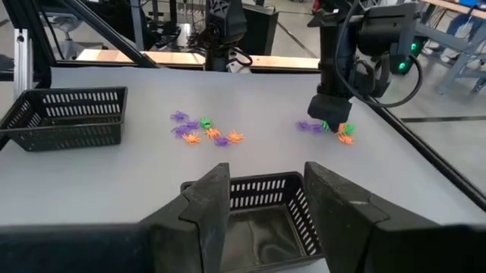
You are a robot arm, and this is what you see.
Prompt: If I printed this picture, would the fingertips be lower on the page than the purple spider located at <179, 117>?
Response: yes

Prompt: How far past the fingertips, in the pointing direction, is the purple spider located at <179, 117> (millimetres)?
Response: approx. 335 millimetres

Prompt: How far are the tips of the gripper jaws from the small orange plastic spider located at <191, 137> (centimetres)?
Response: approx. 31.8 centimetres

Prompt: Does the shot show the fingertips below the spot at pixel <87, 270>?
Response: no

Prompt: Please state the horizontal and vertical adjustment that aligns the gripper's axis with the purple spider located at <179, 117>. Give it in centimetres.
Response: left: 12.9 centimetres and down: 6.9 centimetres

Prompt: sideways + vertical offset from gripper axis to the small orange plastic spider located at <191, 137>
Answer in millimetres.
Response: left: 99 millimetres and down: 91 millimetres

